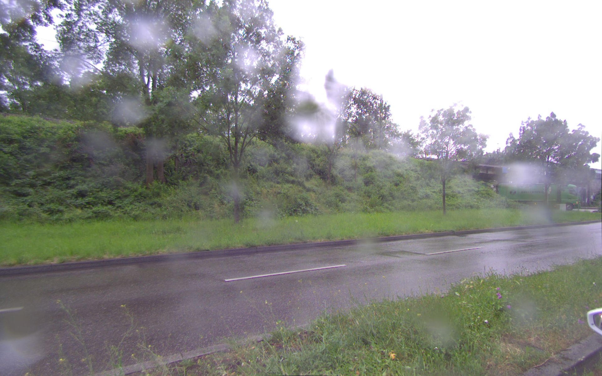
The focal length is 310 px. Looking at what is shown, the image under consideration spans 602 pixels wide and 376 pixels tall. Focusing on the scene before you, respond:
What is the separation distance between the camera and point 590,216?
24.2 metres

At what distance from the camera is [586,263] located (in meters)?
5.95

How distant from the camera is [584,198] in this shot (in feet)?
221

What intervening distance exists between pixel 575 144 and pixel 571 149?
4594 mm

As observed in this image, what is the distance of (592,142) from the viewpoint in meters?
26.3

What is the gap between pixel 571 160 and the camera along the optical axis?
29.3m

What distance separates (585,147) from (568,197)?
2258 cm

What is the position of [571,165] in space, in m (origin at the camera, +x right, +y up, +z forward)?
(22.41, 2.02, 25.78)

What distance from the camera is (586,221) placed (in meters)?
23.4

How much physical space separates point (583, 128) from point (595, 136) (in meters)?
1.37

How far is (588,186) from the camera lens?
6786 centimetres

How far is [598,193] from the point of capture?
68.0m

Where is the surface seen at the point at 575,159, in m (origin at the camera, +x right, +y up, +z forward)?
(23.06, 2.47, 26.18)

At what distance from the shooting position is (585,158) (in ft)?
84.1

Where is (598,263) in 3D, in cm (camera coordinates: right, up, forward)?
(528, -126, 552)

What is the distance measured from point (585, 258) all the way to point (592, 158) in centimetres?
2639

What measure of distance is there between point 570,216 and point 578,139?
28.4 ft

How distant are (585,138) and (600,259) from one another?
28.1 m
